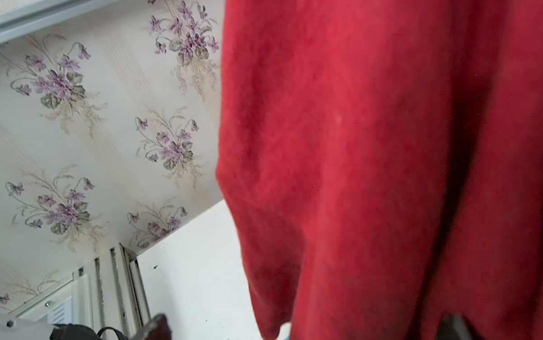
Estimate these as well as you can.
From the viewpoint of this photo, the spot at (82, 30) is 19 inches away.
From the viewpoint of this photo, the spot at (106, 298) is 22 inches away.
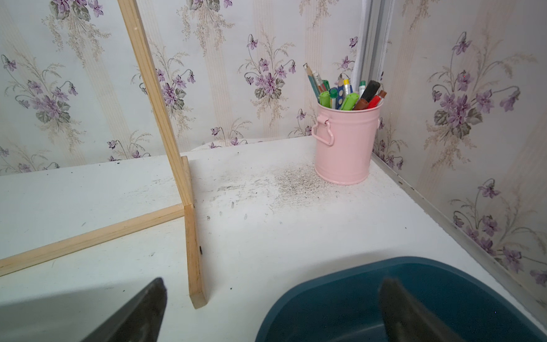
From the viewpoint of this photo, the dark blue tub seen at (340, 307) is 6 inches away.
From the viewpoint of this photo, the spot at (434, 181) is 14 inches away.
